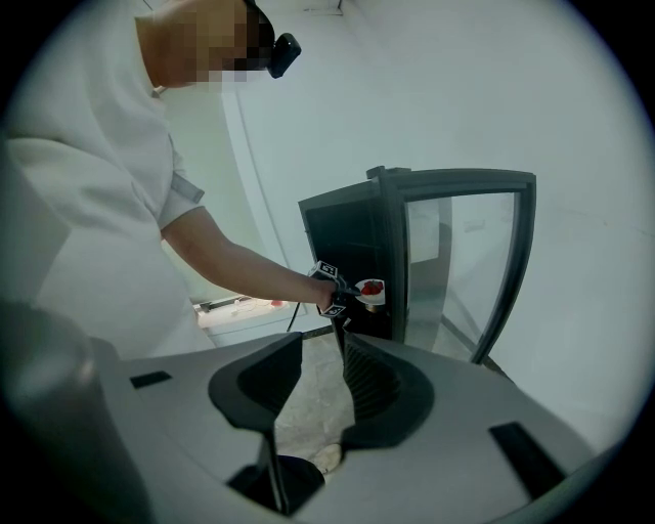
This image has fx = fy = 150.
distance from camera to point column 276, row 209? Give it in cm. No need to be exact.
about 90 centimetres
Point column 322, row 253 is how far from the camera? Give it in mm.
about 584 millimetres
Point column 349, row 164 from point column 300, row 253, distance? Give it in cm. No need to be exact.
about 65 centimetres
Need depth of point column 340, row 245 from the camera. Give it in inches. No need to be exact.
about 23 inches
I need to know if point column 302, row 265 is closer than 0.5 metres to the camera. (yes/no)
no
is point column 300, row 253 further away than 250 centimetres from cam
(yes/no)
no
